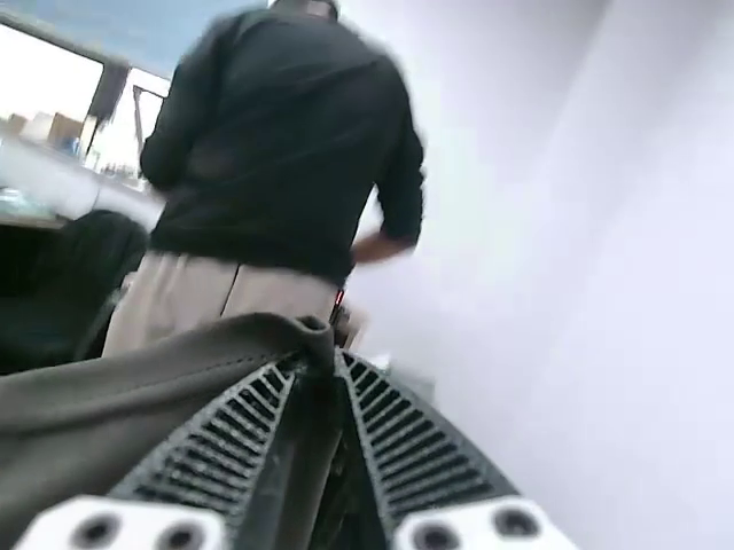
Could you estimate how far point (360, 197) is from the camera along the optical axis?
2.631 feet

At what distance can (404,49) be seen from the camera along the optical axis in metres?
1.883

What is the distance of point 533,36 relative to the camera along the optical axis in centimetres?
184.6

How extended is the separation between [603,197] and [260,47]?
108.3cm

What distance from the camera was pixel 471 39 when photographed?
6.147 ft

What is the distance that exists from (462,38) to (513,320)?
1.033m

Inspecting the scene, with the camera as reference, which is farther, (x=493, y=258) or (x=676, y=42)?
(x=493, y=258)

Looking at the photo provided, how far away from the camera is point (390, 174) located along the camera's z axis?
863 millimetres

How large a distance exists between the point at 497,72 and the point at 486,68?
0.040 meters

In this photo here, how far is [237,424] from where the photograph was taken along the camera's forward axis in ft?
0.322

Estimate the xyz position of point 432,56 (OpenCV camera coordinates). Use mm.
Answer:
(258, -757, 1870)

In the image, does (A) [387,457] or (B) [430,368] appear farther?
(B) [430,368]

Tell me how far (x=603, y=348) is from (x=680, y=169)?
18.49 inches

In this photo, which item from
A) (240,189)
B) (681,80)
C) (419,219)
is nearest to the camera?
(240,189)

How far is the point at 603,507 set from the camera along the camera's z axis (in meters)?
1.084

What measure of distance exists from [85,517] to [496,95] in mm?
1957

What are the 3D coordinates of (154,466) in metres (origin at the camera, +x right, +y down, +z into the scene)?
(-0.033, 0.032, 0.085)

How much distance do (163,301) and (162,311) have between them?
0.043 ft

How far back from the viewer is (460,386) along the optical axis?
1636mm

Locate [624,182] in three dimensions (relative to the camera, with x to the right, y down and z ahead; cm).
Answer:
(70.5, -22.8, 140.0)

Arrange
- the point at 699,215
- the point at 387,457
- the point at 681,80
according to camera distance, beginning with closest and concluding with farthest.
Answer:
the point at 387,457 → the point at 699,215 → the point at 681,80

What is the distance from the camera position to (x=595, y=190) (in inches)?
58.37

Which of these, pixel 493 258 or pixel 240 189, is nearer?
pixel 240 189
